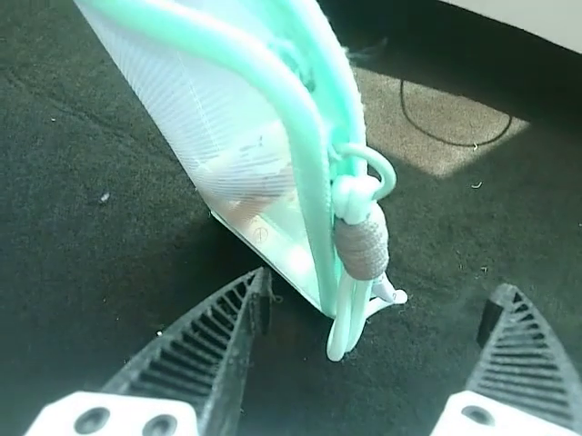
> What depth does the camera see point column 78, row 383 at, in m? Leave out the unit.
0.258
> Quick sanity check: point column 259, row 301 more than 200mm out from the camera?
no
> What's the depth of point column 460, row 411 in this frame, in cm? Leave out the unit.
7.5
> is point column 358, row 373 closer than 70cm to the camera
yes
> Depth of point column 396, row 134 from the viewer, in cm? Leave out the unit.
35.8
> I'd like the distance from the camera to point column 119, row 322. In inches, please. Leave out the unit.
10.9
